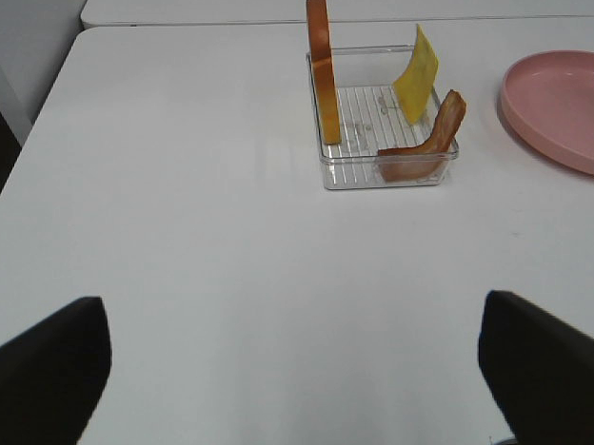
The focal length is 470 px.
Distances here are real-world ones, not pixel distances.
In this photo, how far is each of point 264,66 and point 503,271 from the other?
391 millimetres

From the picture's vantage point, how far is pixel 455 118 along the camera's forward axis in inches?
17.70

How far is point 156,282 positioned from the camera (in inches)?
16.27

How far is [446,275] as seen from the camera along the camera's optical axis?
41.9cm

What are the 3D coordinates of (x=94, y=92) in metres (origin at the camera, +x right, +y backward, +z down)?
(-0.252, -0.582, -0.162)

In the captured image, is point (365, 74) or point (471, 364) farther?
point (365, 74)

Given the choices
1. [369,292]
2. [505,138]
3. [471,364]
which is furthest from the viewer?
[505,138]

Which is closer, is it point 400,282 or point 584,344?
point 584,344

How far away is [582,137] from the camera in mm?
524

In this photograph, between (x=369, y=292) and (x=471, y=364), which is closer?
(x=471, y=364)

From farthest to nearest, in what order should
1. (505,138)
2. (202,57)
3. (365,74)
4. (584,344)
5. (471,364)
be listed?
(202,57), (365,74), (505,138), (471,364), (584,344)

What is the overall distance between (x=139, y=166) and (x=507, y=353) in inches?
17.98

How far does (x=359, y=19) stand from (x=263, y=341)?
0.52 meters

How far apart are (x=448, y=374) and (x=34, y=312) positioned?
337mm

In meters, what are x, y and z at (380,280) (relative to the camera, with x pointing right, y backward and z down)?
(0.073, -0.416, 0.051)

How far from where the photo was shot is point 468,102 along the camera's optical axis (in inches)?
22.51

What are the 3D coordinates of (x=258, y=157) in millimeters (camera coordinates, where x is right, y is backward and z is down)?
(-42, -512, -72)

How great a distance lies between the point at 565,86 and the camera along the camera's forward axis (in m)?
0.58

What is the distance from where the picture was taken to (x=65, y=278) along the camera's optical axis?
0.42 m

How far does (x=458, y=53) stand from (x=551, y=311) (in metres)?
0.39

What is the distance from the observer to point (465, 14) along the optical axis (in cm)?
69.9

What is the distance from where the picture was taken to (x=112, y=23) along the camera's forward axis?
68.5 centimetres

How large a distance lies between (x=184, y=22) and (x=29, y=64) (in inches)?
8.75
